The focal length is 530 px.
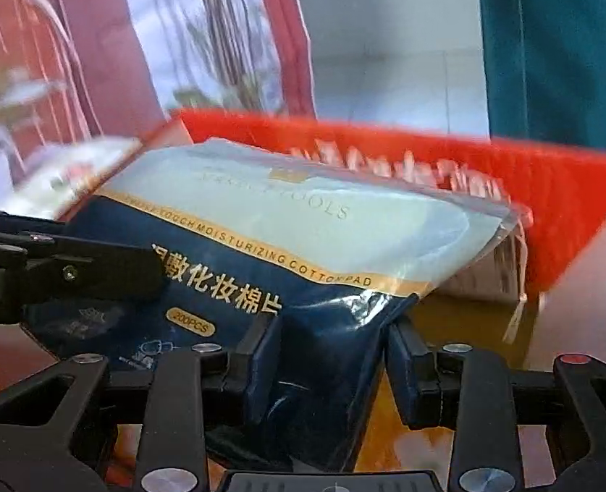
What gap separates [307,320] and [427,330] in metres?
0.213

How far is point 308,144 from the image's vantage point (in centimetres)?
32.9

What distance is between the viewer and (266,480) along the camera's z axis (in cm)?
6.1

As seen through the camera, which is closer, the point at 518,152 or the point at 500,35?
the point at 518,152

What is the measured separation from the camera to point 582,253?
0.275m

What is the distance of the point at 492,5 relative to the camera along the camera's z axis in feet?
1.157

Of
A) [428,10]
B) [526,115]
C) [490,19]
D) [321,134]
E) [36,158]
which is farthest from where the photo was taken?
[428,10]

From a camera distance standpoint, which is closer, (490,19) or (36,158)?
(490,19)

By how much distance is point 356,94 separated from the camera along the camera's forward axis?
1.801 meters

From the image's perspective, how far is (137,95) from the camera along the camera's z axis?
0.757m

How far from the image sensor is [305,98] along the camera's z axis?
1108 millimetres

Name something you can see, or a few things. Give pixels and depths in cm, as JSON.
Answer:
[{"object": "red box", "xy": [594, 198], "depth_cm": 25.4}]

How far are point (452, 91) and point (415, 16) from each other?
1.333ft

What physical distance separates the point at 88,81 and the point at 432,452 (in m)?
0.645

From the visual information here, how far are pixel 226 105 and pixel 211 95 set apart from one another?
0.043 m

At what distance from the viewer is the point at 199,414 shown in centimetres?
7.5

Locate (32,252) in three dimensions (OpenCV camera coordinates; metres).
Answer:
(-0.077, 0.003, 0.140)

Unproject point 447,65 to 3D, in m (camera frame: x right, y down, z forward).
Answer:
(0.520, -0.646, 1.824)
